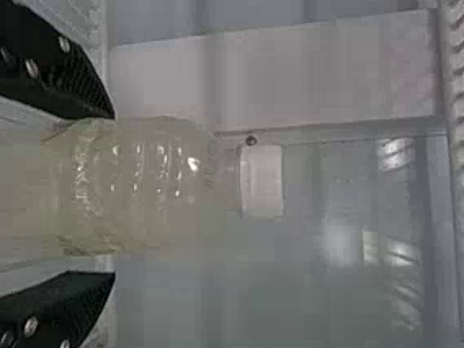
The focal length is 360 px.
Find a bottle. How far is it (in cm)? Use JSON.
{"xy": [121, 185], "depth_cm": 14.9}
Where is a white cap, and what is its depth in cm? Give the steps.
Position in the image: (260, 157)
Edge pixels: (262, 146), (262, 218)
Size in pixels = 218 - 146 = 72 px
Actual size ≈ 3.0 cm
Depth = focal length · actual size / size in pixels = 360 · 3.0 / 72 = 15.0 cm
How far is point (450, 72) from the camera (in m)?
0.26
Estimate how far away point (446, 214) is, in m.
0.28
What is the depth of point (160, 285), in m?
0.32
